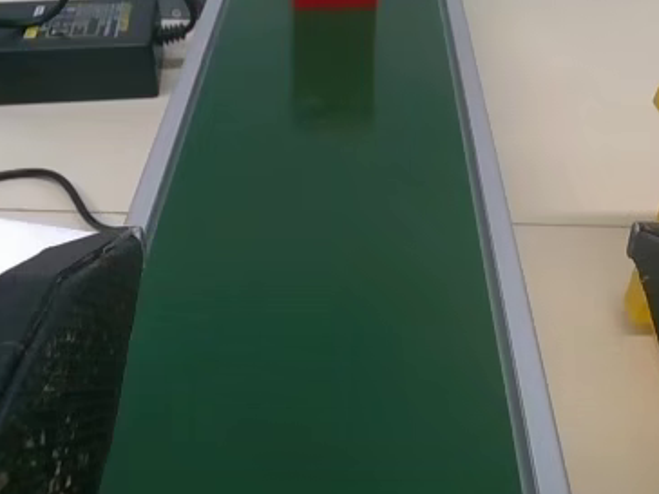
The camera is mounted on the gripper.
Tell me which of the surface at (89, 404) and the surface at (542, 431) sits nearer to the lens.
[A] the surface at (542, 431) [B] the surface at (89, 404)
[B] the surface at (89, 404)
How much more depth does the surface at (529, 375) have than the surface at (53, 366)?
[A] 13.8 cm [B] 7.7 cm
[B] 7.7 cm
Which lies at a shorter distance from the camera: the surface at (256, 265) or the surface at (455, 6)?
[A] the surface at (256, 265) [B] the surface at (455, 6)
[A] the surface at (256, 265)
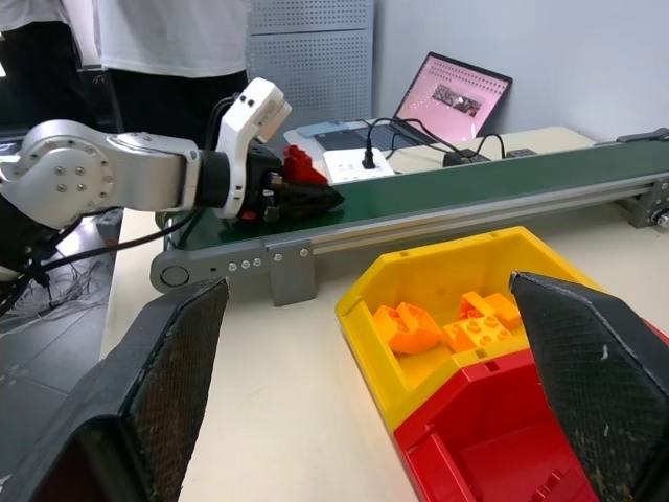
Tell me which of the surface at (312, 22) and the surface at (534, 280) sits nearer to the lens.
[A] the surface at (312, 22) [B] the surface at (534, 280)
[B] the surface at (534, 280)
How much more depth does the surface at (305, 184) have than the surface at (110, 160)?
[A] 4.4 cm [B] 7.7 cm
[B] 7.7 cm
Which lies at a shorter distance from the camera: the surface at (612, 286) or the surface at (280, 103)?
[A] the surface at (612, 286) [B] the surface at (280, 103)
[B] the surface at (280, 103)
